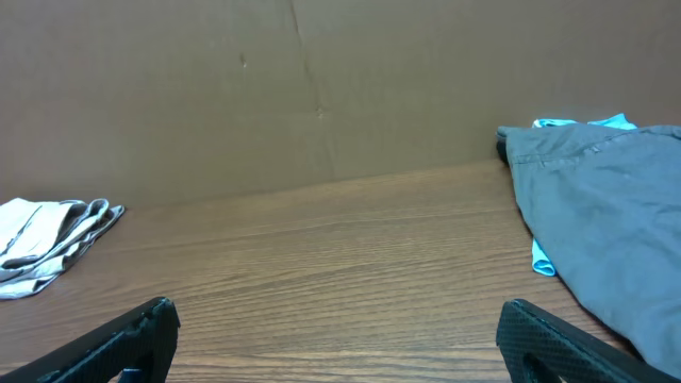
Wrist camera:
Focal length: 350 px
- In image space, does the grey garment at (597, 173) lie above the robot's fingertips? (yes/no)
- Yes.
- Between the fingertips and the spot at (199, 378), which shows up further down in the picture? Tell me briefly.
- In the picture, the spot at (199, 378) appears further down.
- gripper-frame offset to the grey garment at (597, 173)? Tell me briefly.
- Shift 30.2 centimetres right, 7.7 centimetres down and 30.2 centimetres forward.
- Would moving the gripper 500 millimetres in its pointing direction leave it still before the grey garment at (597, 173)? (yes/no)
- no
